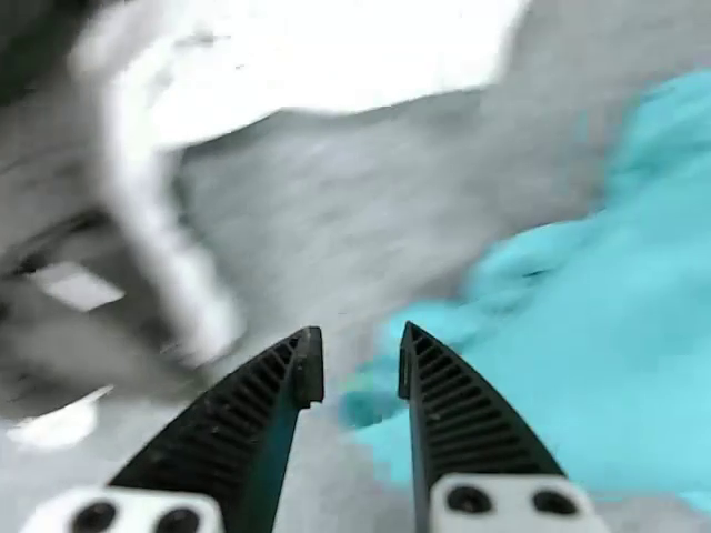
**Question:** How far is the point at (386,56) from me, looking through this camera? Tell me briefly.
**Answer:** 17.9cm from the camera.

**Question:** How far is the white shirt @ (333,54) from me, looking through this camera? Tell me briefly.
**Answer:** 17.8cm from the camera.

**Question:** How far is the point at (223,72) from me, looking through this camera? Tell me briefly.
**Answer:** 18.0cm from the camera.

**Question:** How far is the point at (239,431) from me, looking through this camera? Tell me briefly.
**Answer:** 9.4cm from the camera.

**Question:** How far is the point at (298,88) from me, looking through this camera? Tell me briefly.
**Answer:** 18.2cm from the camera.

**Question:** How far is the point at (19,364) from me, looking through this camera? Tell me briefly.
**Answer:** 16.7cm from the camera.

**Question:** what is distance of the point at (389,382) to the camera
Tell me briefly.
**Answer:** The depth is 21.7cm.

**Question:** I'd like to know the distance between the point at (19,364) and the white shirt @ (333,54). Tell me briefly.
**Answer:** Looks like 14.9cm.

